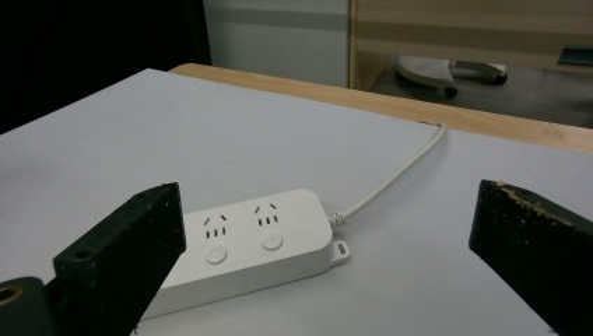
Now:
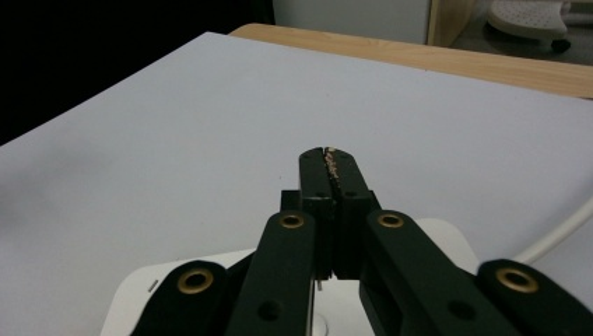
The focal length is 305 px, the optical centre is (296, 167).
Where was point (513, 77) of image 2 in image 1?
[381, 109]
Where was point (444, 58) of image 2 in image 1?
[338, 94]
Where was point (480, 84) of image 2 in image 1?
[355, 112]
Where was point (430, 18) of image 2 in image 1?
[349, 66]
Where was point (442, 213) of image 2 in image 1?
[316, 192]
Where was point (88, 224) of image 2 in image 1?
[36, 220]
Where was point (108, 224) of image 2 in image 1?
[56, 218]
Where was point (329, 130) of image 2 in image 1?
[245, 144]
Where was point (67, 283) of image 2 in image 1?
[19, 262]
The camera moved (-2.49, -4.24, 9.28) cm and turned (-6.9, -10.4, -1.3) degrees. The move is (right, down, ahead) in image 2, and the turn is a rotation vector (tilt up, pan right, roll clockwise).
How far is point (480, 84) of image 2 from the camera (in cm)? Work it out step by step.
In image 1: (355, 112)
Lens distortion: small
With the camera's turn undone = (355, 112) rotated by (6.9, 10.4, 1.3) degrees = (420, 71)
Shift in x = 420 - 480 = -60 px
Pixels from centre = 420 - 296 = 124 px
Depth = (focal length * move right - pixels from centre * move ahead) / shift = (305 * (-2.49) - 124 * 9.28) / (-60) = (-759.45 - 1150.72) / (-60) = -1910.17 / (-60) = 31.8 cm
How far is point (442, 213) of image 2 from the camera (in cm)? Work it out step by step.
In image 1: (316, 192)
Lens distortion: small
With the camera's turn undone = (316, 192) rotated by (6.9, 10.4, 1.3) degrees = (373, 156)
Shift in x = 373 - 442 = -69 px
Pixels from centre = 373 - 296 = 77 px
Depth = (focal length * move right - pixels from centre * move ahead) / shift = (305 * (-2.49) - 77 * 9.28) / (-69) = (-759.45 - 714.56) / (-69) = -1474.01 / (-69) = 21.4 cm
